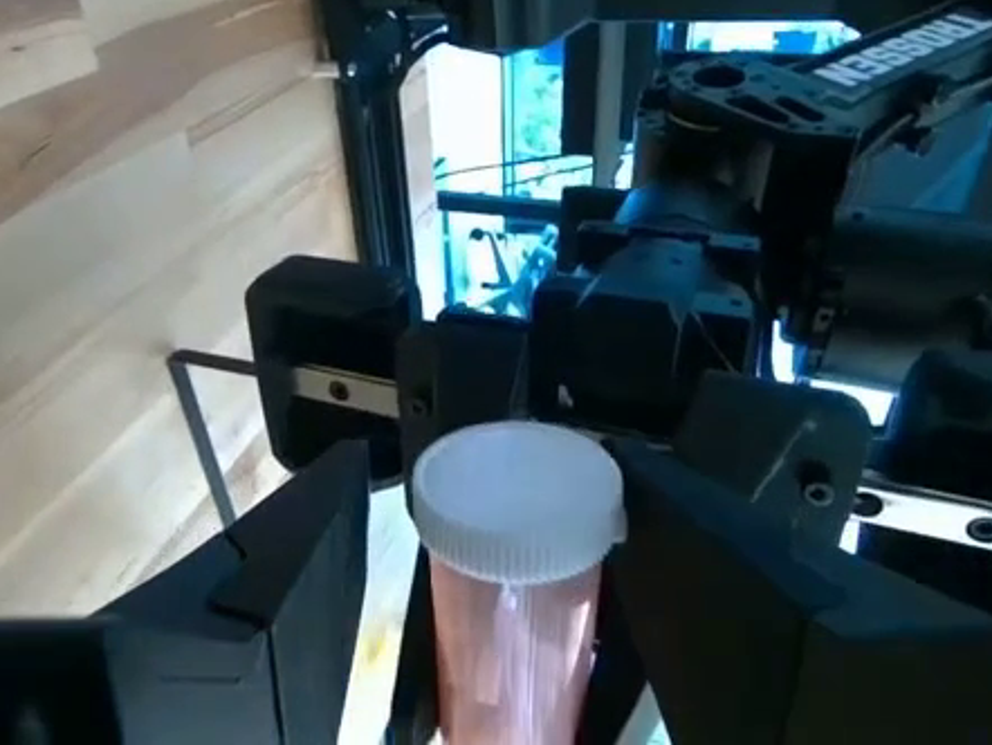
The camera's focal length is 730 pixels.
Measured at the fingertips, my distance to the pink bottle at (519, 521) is 20 millimetres.
